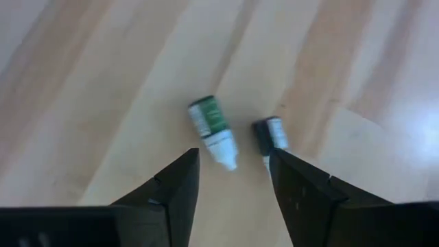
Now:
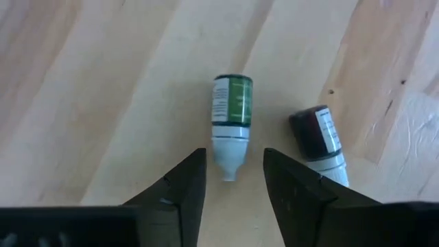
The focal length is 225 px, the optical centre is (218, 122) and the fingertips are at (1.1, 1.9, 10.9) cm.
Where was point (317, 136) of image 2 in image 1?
[271, 138]
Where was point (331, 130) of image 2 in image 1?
[280, 134]
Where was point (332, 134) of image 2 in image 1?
[281, 136]
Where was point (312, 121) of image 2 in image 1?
[267, 127]
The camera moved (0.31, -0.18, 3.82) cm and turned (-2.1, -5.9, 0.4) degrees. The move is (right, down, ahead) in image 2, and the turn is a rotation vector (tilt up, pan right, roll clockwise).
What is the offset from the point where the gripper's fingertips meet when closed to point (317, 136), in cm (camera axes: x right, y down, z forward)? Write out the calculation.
Match in image 1: (271, 138)
Lens distortion: small, but the shift is too small to rely on once the turn is undone
Depth ≈ 10.1 cm
Right of the camera = (x − centre x) × depth ÷ focal length = (317 − 218) × 10.1 ÷ 225 = 4.4 cm
Down from the camera = (y − centre y) × depth ÷ focal length = (136 − 122) × 10.1 ÷ 225 = 0.6 cm
Offset = (right, down, depth) − fingertips = (4.4, 0.6, 10.1) − (1.1, 1.9, 10.9) = (3.3, -1.3, -0.8) cm
Between the fingers? maybe
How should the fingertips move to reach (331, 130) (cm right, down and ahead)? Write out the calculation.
Match in image 1: (280, 134)
Lens distortion: small
Corrected for the turn = (280, 134) rotated by (2.1, 5.9, -0.4) degrees = (306, 125)
Parallax in x = 306 − 331 = -25 px
Pixels from centre = 306 − 218 = 88 px
Depth = (focal length × move right − pixels from centre × move ahead) ÷ parallax = (225 × 0.31 − 88 × 3.82) ÷ (-25) = (69.75 − 336.16) ÷ (-25) = -266.41 ÷ (-25) = 10.7 cm
Right of the camera = (x − centre x) × depth ÷ focal length = (331 − 218) × 10.7 ÷ 225 = 5.4 cm
Down from the camera = (y − centre y) × depth ÷ focal length = (130 − 122) × 10.7 ÷ 225 = 0.4 cm
Offset = (right, down, depth) − fingertips = (5.4, 0.4, 10.7) − (1.1, 1.9, 10.9) = (4.3, -1.5, -0.2) cm
Between the fingers? maybe
